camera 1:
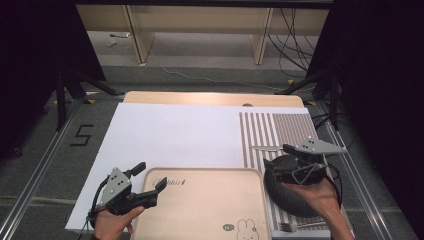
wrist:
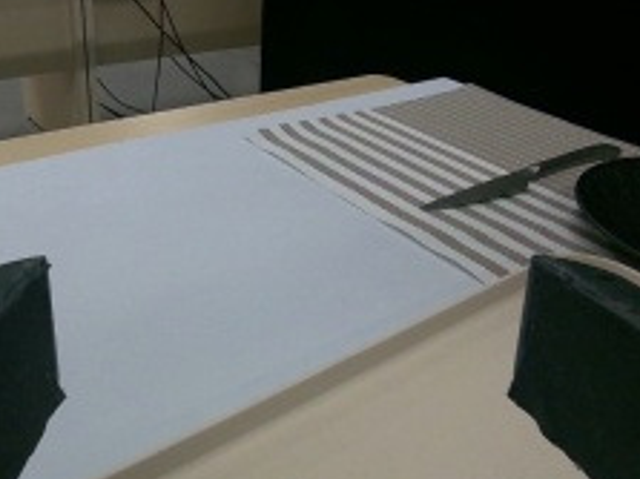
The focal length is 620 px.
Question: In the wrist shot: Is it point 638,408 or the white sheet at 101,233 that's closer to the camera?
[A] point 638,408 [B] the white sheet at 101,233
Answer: A

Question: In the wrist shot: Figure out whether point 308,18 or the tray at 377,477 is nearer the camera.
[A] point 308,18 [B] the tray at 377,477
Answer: B

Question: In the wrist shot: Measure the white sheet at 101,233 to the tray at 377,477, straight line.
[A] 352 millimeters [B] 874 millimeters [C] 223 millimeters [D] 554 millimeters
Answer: C

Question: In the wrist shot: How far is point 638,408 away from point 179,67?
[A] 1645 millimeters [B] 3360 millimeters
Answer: A

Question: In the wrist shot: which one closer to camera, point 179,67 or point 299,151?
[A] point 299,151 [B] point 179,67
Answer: A

